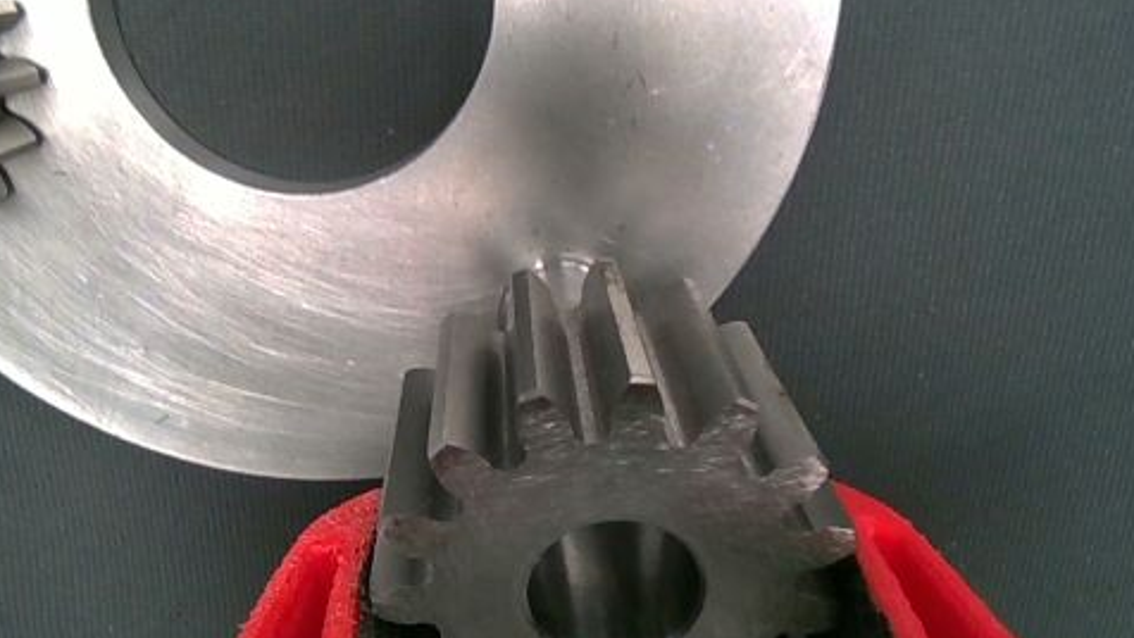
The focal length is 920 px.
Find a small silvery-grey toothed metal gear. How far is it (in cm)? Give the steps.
Location: (611, 515)
Endpoints: (387, 475), (834, 559)
Apparent size = √((834 − 387)² + (559 − 475)²) = 455 px
Actual size ≈ 3.9 cm
Depth = focal length × actual size ÷ apparent size = 920 × 3.9 ÷ 455 = 7.9 cm
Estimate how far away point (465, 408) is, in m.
0.08
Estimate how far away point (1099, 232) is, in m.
0.13
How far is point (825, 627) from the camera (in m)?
0.08
